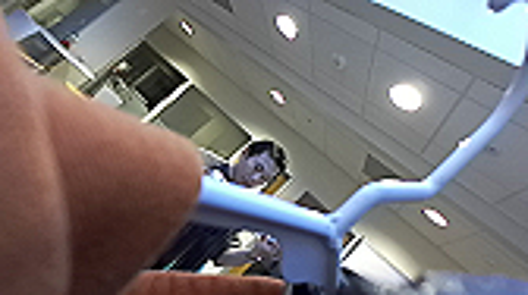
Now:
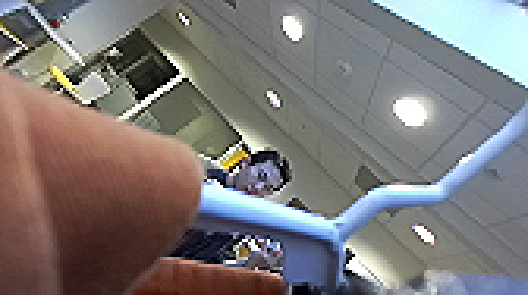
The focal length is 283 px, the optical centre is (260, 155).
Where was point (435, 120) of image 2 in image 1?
[429, 103]
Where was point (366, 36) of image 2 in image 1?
[356, 28]
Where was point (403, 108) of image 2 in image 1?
[398, 93]
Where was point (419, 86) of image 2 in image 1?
[411, 71]
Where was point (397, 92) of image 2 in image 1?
[391, 79]
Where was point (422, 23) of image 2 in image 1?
[406, 11]
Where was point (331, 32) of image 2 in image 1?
[323, 28]
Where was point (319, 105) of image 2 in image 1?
[319, 98]
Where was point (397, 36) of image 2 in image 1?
[385, 25]
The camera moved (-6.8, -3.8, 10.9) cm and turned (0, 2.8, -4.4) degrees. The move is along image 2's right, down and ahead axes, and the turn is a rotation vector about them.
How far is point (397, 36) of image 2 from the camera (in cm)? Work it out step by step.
In image 1: (385, 25)
Lens distortion: small
Corrected for the turn = (385, 25) rotated by (0, -2.8, 4.4) degrees = (378, 37)
Shift in x = 378 - 397 = -19 px
Pixels from centre = 378 - 260 = 118 px
Depth = (focal length * move right - pixels from centre * move ahead) / shift = (283 * (-6.8) - 118 * 10.9) / (-19) = (-1924.4 - 1286.2) / (-19) = -3210.6 / (-19) = 169.0 cm
